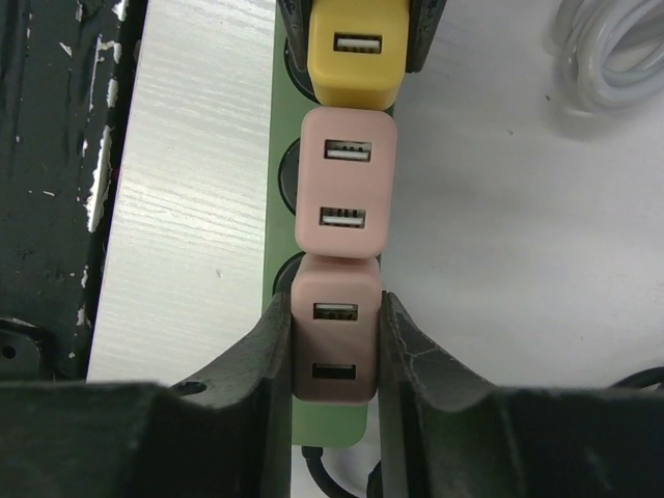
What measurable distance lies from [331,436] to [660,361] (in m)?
0.16

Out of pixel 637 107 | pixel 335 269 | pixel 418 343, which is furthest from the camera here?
pixel 637 107

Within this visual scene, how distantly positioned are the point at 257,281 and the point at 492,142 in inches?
4.73

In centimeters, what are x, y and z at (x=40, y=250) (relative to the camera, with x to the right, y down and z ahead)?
(-13.2, 0.1, 20.6)

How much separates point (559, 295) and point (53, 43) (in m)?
0.25

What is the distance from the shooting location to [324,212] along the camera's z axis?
0.12m

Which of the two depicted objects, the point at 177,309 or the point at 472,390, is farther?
the point at 177,309

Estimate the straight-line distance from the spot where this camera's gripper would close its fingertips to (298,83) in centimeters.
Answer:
7.8

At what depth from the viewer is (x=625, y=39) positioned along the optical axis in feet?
0.59

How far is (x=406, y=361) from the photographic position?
3.44 inches

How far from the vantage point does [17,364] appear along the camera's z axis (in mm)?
210

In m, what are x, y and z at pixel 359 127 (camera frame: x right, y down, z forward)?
(0.007, -0.032, 0.118)

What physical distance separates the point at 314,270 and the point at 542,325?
13.1cm

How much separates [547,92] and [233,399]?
0.18 meters

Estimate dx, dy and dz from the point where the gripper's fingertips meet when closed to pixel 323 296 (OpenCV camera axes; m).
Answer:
(-0.004, -0.004, -0.023)

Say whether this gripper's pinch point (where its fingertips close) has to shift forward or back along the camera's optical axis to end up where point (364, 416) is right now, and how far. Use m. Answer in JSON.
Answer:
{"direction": "forward", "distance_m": 0.035}

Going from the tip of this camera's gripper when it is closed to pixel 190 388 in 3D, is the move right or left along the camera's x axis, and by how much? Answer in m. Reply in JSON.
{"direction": "left", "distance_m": 0.025}

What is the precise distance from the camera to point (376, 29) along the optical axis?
11.5cm

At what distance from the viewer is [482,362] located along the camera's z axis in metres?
0.21

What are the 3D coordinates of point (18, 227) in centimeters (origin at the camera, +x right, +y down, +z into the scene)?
(-14.1, -1.0, 20.4)

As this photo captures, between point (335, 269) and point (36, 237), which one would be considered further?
point (36, 237)

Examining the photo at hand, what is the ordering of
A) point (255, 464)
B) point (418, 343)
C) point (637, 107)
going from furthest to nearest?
1. point (637, 107)
2. point (418, 343)
3. point (255, 464)

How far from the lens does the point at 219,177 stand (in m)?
0.20

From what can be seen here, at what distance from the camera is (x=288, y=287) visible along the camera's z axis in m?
0.17

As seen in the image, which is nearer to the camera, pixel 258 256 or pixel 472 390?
pixel 472 390

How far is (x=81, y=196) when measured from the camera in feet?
0.66
